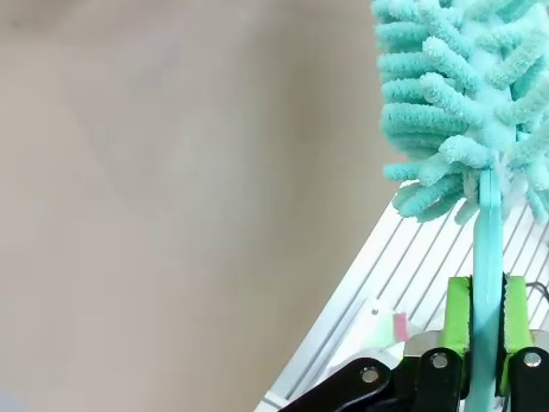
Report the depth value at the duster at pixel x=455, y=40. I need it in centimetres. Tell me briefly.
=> Looking through the camera, the duster at pixel x=455, y=40 is about 13.6 centimetres away.
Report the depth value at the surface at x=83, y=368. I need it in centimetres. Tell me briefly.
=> Looking through the camera, the surface at x=83, y=368 is about 32.6 centimetres away.
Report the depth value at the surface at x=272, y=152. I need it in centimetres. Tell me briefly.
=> Looking through the camera, the surface at x=272, y=152 is about 42.9 centimetres away.
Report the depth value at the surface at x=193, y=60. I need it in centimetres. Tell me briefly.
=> Looking through the camera, the surface at x=193, y=60 is about 40.6 centimetres away.
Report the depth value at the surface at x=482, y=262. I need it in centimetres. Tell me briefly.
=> Looking through the camera, the surface at x=482, y=262 is about 13.1 centimetres away.
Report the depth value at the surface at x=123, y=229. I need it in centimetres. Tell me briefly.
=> Looking through the camera, the surface at x=123, y=229 is about 35.8 centimetres away.
